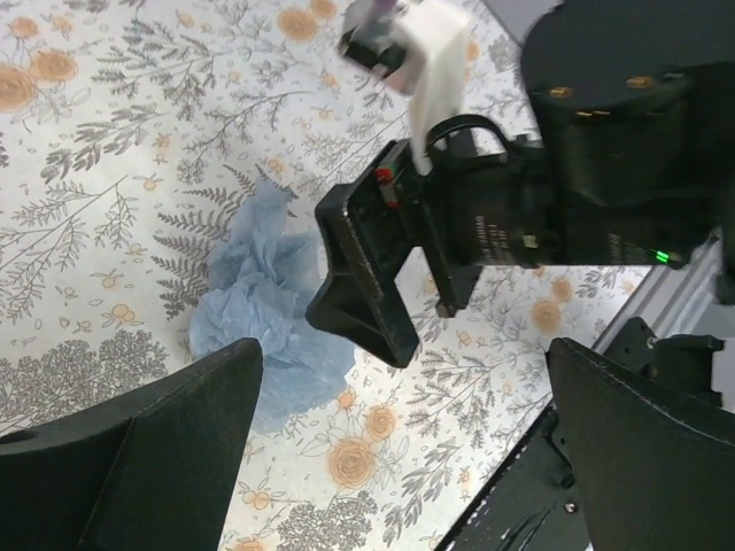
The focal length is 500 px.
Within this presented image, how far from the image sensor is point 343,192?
20.8 centimetres

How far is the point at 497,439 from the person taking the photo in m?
0.469

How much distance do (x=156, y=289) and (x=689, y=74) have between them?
387 millimetres

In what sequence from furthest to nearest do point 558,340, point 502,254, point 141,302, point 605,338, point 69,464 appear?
point 605,338
point 141,302
point 502,254
point 558,340
point 69,464

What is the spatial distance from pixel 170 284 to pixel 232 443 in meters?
0.314

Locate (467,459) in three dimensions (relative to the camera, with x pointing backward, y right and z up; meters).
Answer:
(-0.454, 0.095, -0.173)

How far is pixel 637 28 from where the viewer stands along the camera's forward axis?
13.5 cm

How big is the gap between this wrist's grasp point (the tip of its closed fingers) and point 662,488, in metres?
0.081

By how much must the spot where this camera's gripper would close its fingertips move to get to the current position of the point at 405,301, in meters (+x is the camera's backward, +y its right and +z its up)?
(-0.327, 0.026, -0.005)

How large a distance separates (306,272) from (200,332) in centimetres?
9.8

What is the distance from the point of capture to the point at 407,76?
20.2 centimetres

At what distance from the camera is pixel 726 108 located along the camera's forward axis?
131 millimetres

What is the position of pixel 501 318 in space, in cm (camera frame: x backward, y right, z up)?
(-50.4, 14.0, -4.5)

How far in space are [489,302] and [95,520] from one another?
0.461 m

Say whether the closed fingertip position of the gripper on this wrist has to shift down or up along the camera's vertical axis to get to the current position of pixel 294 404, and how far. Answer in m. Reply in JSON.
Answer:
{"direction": "down", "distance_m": 0.068}

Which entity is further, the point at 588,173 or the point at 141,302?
the point at 141,302

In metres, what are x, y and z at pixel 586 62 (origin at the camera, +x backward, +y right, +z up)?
(-0.139, 0.064, 0.063)

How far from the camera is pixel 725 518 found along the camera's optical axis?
0.202ft

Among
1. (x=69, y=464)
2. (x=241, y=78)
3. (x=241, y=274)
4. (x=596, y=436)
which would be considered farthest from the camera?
(x=241, y=78)

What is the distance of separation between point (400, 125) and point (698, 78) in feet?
1.367

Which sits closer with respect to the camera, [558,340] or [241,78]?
[558,340]

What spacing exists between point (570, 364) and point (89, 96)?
17.81 inches

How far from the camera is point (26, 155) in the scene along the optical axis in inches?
16.01

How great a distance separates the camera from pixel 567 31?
0.147 metres

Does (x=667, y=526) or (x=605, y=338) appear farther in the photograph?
(x=605, y=338)

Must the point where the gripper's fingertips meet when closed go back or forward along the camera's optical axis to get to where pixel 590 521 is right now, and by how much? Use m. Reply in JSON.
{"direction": "back", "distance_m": 0.037}

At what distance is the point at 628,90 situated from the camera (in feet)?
0.423
